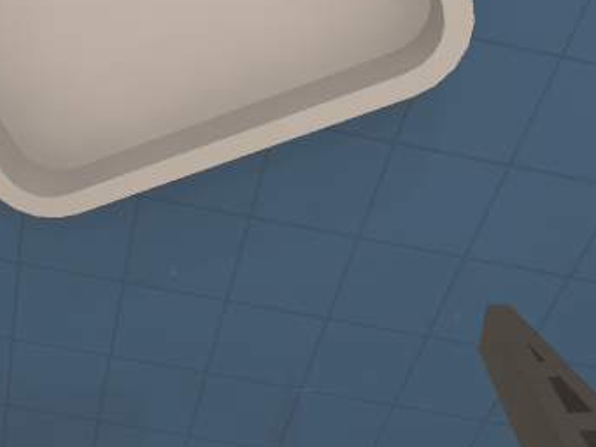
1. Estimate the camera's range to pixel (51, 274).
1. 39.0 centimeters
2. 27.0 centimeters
2. 27.0 centimeters
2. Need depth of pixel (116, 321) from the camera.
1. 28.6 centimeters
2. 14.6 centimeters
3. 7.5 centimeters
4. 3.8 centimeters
1. 28.6 centimeters
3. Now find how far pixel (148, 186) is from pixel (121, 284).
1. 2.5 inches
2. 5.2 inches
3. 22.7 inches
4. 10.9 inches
1. 2.5 inches
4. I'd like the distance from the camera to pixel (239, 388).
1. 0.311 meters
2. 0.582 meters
1. 0.311 meters
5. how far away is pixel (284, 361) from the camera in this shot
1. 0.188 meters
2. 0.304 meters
2. 0.304 meters
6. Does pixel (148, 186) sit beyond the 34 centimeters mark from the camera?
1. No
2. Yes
1. No
